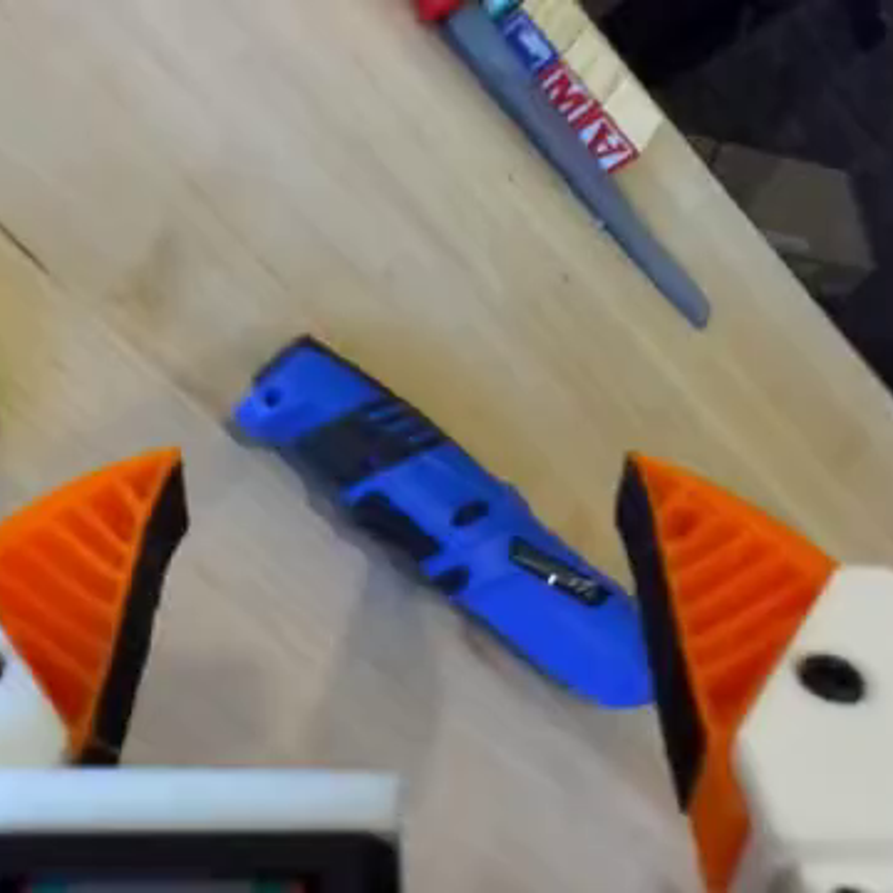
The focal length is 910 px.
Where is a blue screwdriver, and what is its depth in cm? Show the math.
Location: (440, 527)
Edge pixels: (424, 576), (500, 481)
Size in pixels = sqrt((500 - 424)^2 + (576 - 481)^2) = 122 px
Actual size: about 4.5 cm
Distance = focal length * actual size / size in pixels = 910 * 4.5 / 122 = 33.6 cm
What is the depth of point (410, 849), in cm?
33.4
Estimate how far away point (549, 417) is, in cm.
41.1
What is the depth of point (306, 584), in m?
0.34
